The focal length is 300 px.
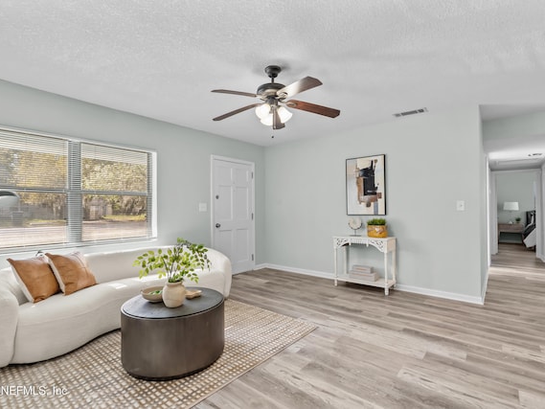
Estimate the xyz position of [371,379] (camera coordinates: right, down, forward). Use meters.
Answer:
(0.69, 1.22, 2.10)

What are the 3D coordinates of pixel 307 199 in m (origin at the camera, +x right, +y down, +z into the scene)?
(0.64, -0.09, 5.41)

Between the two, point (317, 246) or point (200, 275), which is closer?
point (200, 275)

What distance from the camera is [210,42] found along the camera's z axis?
228 cm

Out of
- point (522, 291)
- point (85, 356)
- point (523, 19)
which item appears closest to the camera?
point (523, 19)

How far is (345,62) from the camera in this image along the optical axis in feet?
8.63

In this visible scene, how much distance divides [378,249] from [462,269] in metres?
1.02

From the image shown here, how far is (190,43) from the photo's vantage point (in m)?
2.30

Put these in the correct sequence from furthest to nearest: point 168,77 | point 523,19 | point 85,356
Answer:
point 168,77
point 85,356
point 523,19

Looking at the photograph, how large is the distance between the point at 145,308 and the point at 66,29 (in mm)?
2081

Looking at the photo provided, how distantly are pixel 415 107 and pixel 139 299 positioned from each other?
12.4 feet

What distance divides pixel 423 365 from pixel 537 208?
661cm

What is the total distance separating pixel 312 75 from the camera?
285cm

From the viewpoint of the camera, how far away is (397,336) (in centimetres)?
278

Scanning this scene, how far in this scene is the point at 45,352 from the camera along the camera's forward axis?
7.63ft

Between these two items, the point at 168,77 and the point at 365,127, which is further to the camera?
the point at 365,127

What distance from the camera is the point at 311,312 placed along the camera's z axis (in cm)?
344

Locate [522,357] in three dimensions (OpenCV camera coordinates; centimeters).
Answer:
(196, 120, 238)

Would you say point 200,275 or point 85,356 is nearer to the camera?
point 85,356

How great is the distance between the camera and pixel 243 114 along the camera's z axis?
13.1 ft

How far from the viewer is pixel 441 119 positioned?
399 cm

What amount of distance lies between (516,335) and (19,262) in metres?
4.49

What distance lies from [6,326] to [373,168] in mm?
4494
